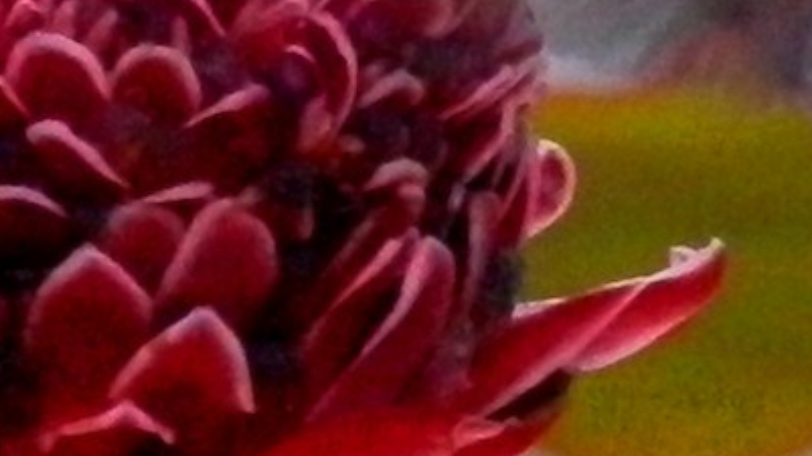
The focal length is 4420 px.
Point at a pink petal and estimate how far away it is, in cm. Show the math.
Location: (594, 329)
Edges: (470, 384), (721, 268)
Apparent span = sqrt((721 - 470)**2 + (384 - 268)**2) = 277 px
Real span ~ 2.7 cm
Distance from the camera = focal length * real span / apparent span = 4420 * 2.7 / 277 = 43.1 cm
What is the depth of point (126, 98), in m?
0.414
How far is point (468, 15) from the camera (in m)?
0.437
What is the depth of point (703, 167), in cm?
62.8
